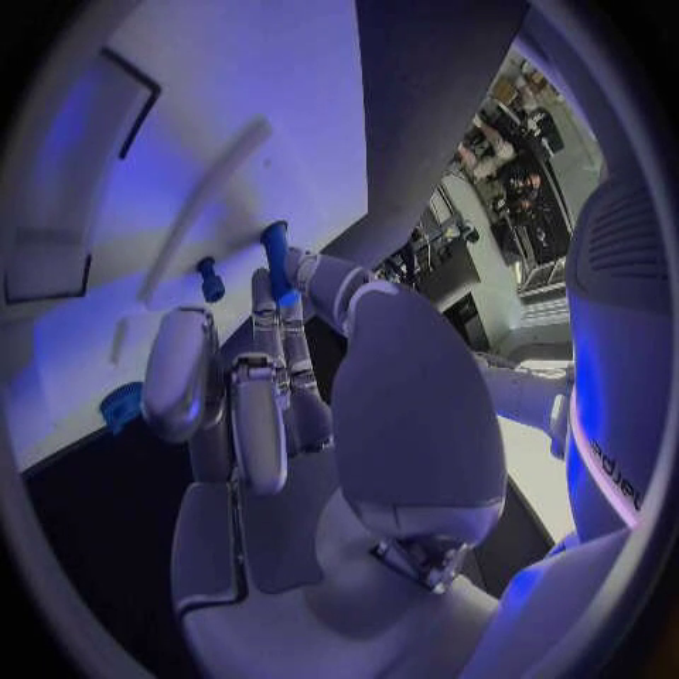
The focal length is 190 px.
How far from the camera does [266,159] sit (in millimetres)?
75

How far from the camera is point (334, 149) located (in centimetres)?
9.5

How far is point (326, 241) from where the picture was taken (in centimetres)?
20.8

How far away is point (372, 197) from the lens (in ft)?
0.620

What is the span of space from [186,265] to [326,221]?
0.125m

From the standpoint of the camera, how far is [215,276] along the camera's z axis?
99 mm

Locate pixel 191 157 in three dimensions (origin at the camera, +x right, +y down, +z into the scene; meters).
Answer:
(-0.056, -0.057, 0.048)

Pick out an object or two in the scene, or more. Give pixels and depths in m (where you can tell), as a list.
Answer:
- blue peg (276,259): 0.111 m
- board (212,128)

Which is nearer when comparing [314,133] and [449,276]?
[314,133]

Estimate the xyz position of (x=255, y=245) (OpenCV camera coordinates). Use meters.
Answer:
(-0.056, -0.054, 0.123)

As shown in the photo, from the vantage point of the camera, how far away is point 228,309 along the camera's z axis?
0.588 ft

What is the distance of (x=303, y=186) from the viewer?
108 millimetres

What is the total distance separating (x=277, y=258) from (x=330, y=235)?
0.359 ft

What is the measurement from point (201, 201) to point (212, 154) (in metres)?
0.020

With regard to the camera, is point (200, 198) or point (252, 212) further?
point (252, 212)

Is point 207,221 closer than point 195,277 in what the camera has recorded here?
Yes

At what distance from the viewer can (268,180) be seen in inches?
3.40

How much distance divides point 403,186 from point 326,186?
14.2 centimetres
